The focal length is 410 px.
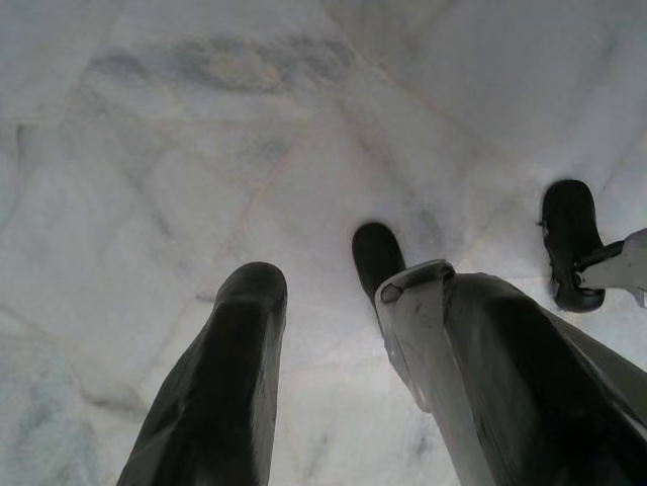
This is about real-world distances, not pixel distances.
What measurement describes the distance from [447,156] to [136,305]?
544 millimetres

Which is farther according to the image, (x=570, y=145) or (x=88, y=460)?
(x=88, y=460)

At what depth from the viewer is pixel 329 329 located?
2.133 ft

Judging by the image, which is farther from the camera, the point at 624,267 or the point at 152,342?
the point at 152,342

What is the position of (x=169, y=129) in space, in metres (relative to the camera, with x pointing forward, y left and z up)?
(0.622, 0.243, 0.168)

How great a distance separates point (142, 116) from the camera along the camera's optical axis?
623 mm

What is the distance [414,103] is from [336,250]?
0.250 meters

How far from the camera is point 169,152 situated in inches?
24.67

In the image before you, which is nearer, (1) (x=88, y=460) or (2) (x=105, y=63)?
(2) (x=105, y=63)

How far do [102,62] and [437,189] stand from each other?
54.8 centimetres

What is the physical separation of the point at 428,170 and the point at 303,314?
0.296 m

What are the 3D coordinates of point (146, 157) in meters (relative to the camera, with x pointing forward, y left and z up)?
(0.629, 0.282, 0.126)

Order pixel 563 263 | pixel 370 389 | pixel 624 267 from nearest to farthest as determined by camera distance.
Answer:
pixel 624 267 < pixel 563 263 < pixel 370 389

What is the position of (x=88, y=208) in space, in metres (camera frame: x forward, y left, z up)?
(0.641, 0.380, 0.049)

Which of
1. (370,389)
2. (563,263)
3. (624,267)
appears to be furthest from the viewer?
(370,389)

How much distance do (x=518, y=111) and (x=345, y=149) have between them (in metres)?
0.261

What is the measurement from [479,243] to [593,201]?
0.596 feet

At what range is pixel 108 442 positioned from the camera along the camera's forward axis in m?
0.685

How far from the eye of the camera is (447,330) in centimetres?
10.4

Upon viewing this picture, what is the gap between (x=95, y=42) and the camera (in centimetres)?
61.6

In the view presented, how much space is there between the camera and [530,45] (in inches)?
23.11

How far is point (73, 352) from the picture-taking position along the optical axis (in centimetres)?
66.8

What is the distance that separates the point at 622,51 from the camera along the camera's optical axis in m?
0.583
